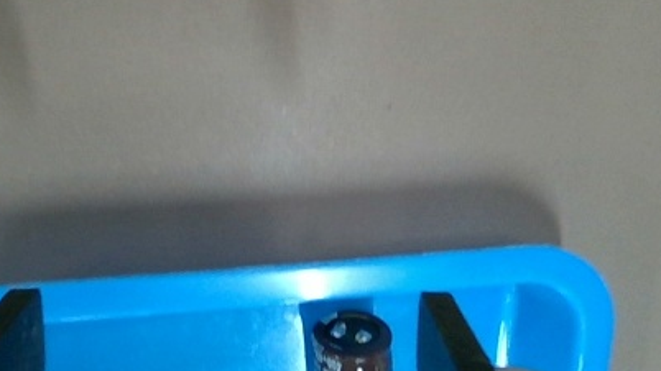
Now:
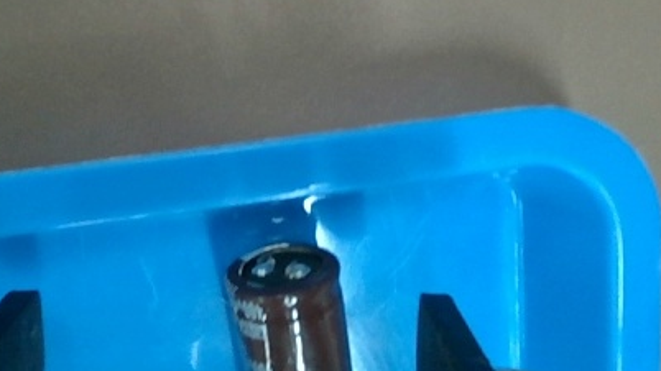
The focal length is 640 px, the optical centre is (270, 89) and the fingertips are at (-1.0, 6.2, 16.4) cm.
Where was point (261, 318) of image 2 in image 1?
[339, 369]
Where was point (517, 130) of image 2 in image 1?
[521, 261]
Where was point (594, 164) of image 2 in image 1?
[570, 285]
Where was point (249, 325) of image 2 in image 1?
out of view
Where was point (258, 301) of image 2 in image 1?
[337, 358]
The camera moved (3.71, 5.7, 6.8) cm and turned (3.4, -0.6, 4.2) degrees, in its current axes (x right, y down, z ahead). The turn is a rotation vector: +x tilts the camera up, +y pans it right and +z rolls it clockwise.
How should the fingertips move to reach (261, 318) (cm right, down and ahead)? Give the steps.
Match in image 1: (339, 369)
Lens distortion: small
Without the rotation = (339, 369) rotated by (-3.4, 0.6, -4.2) degrees = (370, 410)
Parallax in x = 370 - 261 = 109 px
Pixels from centre = 370 - 270 = 100 px
Depth = (focal length · move right - pixels from centre · move ahead) / parallax = (640 · 3.71 - 100 · 6.8) / 109 = (2374.4 - 680) / 109 = 1694.4 / 109 = 15.5 cm
Right of the camera = (x - centre x) · depth / focal length = (261 - 270) · 15.5 / 640 = -0.2 cm
Down from the camera = (y - centre y) · depth / focal length = (318 - 89) · 15.5 / 640 = 5.5 cm
Offset = (right, down, depth) - fingertips = (-0.2, 5.5, 15.5) - (-1.0, 6.2, 16.4) = (0.8, -0.7, -0.9) cm
Between the fingers? yes
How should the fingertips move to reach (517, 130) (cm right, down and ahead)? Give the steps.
Match in image 1: (521, 261)
Lens distortion: small
Without the rotation = (521, 261) rotated by (-3.4, 0.6, -4.2) degrees = (547, 284)
Parallax in y = 284 - 130 = 154 px
Pixels from centre = 284 - 89 = 195 px
Depth = (focal length · move down - pixels from centre · move ahead) / parallax = (640 · 5.7 - 195 · 6.8) / 154 = (3648 - 1326) / 154 = 2322 / 154 = 15.1 cm
Right of the camera = (x - centre x) · depth / focal length = (517 - 270) · 15.1 / 640 = 5.8 cm
Down from the camera = (y - centre y) · depth / focal length = (130 - 89) · 15.1 / 640 = 1.0 cm
Offset = (right, down, depth) - fingertips = (5.8, 1.0, 15.1) - (-1.0, 6.2, 16.4) = (6.8, -5.2, -1.3) cm
Between the fingers? no
